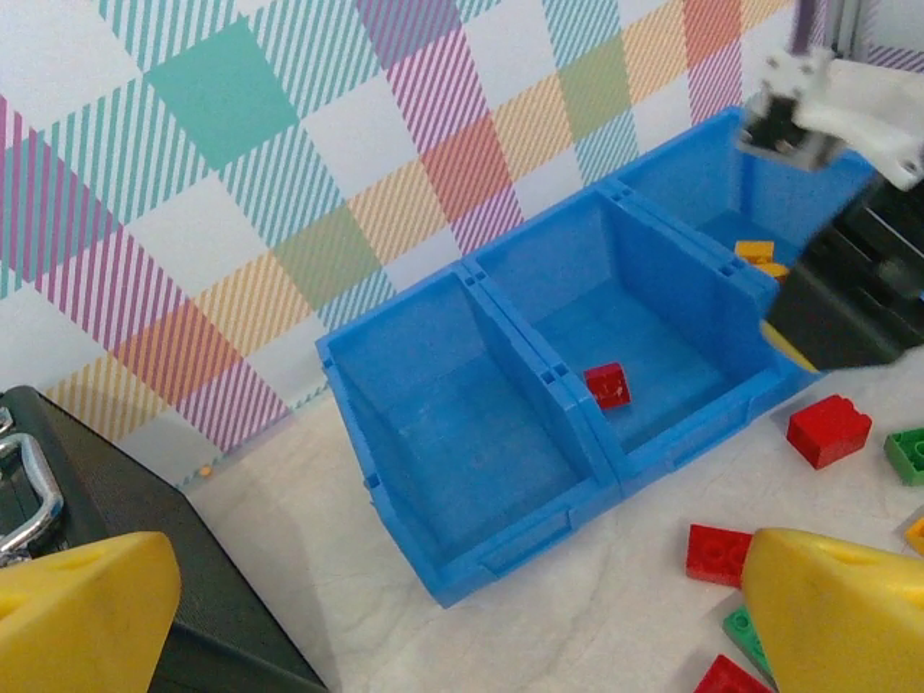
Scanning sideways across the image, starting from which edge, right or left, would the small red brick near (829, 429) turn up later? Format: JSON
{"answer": "left"}
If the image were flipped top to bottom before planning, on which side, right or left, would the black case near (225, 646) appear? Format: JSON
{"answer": "left"}
